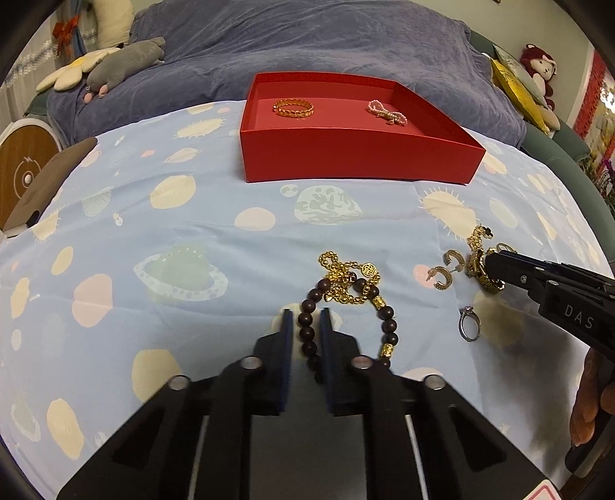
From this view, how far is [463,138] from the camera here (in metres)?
0.208

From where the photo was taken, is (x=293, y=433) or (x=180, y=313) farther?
(x=180, y=313)

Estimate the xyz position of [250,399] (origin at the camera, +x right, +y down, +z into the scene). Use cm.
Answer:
(-1.9, 4.5, 6.5)

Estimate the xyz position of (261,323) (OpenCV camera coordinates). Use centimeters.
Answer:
(-2.6, 3.5, 12.5)

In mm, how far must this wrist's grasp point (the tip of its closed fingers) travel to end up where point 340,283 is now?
30

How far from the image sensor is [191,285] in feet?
0.440

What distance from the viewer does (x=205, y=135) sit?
24.2cm

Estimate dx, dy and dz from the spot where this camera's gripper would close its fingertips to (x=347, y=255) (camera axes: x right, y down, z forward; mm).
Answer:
(26, -37, 25)

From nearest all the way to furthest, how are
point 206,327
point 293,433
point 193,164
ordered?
point 293,433
point 206,327
point 193,164

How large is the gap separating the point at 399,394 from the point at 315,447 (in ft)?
0.202

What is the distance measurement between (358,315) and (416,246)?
0.242ft

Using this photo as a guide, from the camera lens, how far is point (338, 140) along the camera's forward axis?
16.8 cm

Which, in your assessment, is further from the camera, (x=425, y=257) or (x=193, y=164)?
(x=193, y=164)

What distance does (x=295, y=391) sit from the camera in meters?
0.106

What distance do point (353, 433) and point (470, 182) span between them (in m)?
0.283

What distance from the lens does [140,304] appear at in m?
0.122

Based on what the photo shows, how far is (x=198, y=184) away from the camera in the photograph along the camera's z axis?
0.616 feet

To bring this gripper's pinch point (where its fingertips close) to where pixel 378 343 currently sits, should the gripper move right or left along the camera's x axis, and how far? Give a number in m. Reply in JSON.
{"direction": "right", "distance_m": 0.038}

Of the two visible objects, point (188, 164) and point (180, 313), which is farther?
point (188, 164)

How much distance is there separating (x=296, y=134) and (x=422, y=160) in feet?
0.388

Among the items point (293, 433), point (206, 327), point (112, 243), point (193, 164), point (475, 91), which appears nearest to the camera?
point (293, 433)

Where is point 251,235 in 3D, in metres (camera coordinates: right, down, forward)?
(-0.039, -0.016, 0.159)

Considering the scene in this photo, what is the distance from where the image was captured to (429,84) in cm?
63.3

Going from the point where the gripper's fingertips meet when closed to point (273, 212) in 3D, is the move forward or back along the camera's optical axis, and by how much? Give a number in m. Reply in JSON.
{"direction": "forward", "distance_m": 0.042}

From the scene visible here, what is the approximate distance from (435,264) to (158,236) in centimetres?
20.6

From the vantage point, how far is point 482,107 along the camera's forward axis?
654 millimetres

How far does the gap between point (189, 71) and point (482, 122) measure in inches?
45.52
